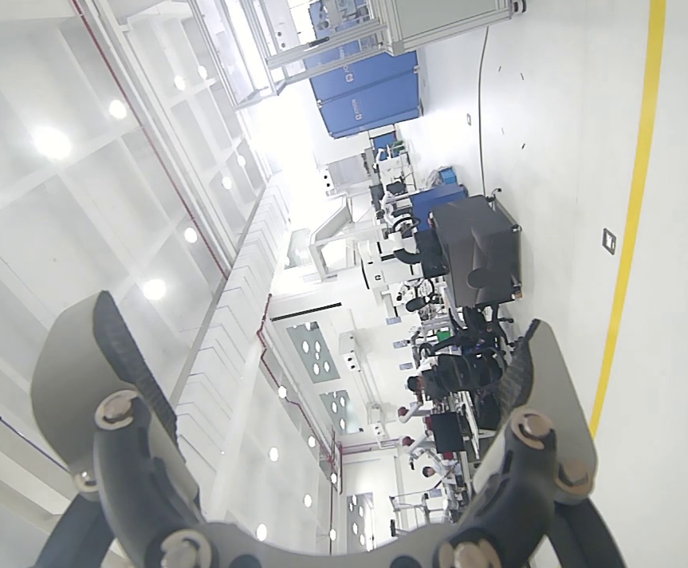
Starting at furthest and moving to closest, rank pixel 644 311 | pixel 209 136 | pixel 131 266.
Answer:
pixel 209 136 → pixel 131 266 → pixel 644 311

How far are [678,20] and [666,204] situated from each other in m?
0.57

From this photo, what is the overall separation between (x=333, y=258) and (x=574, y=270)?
5.41m

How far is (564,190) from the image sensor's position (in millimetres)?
2087

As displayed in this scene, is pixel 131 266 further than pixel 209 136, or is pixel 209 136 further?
pixel 209 136

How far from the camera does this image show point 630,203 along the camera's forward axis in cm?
154.1

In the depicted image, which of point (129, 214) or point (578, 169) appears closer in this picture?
point (578, 169)

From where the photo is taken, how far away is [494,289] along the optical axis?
3222mm

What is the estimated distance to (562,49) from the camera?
1758 mm

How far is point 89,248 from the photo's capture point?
13.707 ft

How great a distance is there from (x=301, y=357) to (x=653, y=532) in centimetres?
624.5

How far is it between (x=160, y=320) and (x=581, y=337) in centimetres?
499.3

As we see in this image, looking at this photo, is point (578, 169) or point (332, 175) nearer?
point (578, 169)

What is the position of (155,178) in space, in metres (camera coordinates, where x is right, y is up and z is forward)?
(-2.709, 1.517, 5.415)

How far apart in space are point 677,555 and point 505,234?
7.121 ft

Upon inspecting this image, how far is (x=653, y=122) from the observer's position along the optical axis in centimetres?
129.4

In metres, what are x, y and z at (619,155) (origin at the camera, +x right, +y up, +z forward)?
(1.110, 0.520, 1.543)

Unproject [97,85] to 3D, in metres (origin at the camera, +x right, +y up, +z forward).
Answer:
(-3.158, 2.549, 4.774)

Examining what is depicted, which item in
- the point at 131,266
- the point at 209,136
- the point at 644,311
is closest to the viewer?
the point at 644,311

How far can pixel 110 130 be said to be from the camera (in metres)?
4.80

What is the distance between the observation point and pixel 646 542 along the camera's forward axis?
5.899 ft

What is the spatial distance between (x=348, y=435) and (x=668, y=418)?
6962 mm

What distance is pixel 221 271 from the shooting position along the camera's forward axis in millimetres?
6299
